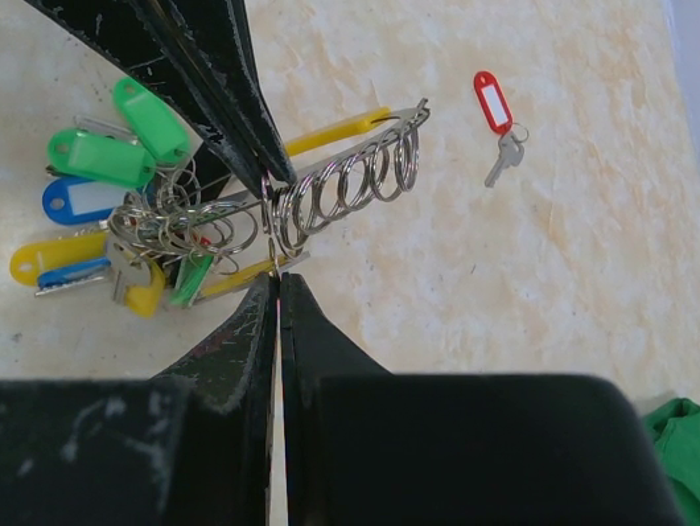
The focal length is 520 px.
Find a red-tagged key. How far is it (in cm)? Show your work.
Position in the image: (488, 89)
Endpoints: (480, 71), (505, 132)
Apparent span = √((505 - 480)² + (132 - 71)²) = 66 px
True span ≈ 4.9 cm
Depth = focal length × true span / apparent span = 520 × 4.9 / 66 = 38.6 cm
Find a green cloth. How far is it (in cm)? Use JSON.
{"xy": [675, 426], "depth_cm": 38.7}
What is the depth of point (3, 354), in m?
0.217
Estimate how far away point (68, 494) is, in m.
0.029
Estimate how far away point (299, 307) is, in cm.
11.2
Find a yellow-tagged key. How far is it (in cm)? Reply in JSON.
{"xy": [36, 258], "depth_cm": 22.6}
